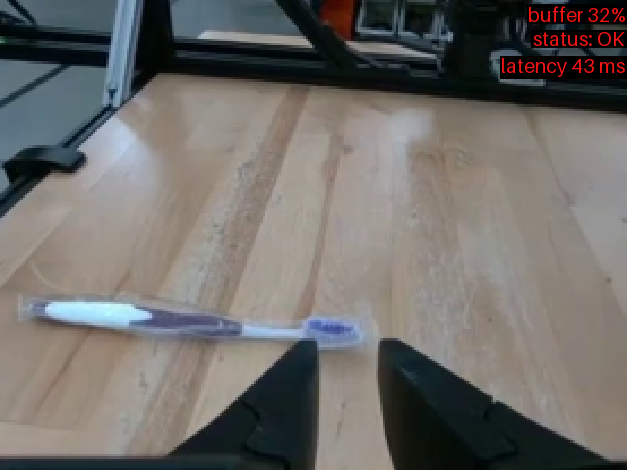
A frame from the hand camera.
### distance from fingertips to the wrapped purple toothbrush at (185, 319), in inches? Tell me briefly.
That's about 6.9 in.

